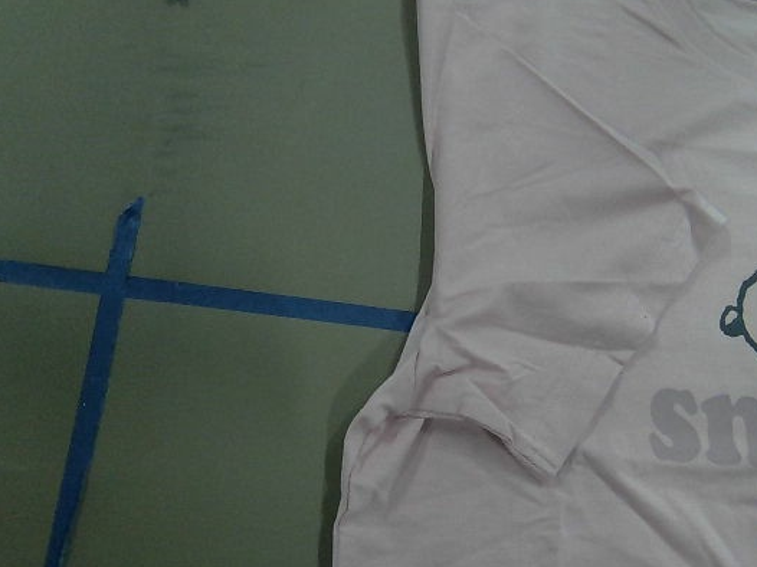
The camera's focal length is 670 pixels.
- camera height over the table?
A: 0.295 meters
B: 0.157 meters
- A
